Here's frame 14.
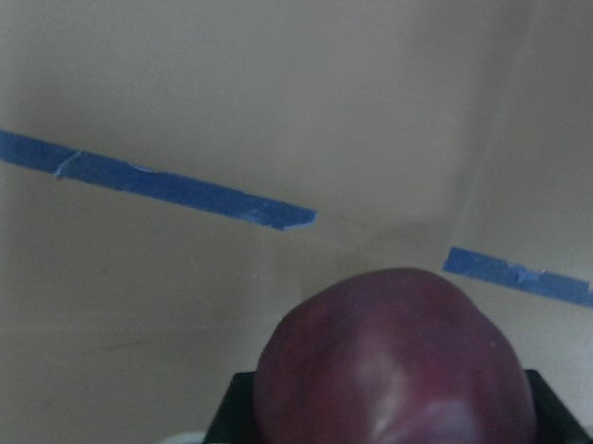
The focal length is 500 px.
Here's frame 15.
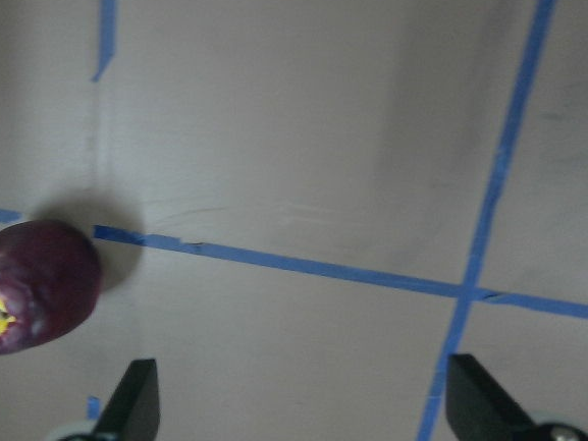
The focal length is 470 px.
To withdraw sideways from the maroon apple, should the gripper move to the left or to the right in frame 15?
right
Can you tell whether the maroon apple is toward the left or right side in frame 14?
right
